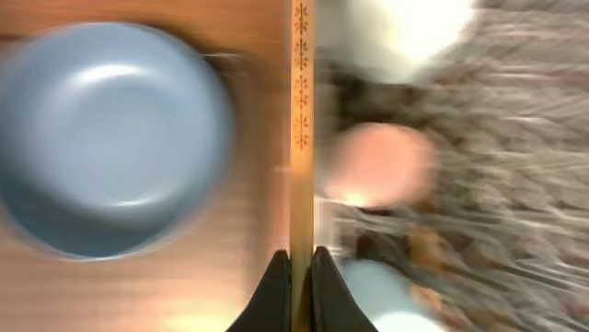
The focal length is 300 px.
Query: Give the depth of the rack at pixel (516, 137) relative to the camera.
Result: 12.5 inches.
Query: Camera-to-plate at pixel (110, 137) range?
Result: Maybe 11.5 inches.
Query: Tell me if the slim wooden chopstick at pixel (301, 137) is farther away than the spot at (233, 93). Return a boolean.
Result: False
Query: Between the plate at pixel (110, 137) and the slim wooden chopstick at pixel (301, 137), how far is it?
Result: 10.8 inches or so.
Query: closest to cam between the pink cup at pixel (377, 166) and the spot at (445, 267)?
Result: The pink cup at pixel (377, 166) is in front.
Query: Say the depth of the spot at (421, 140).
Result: Roughly 12.3 inches from the viewpoint.
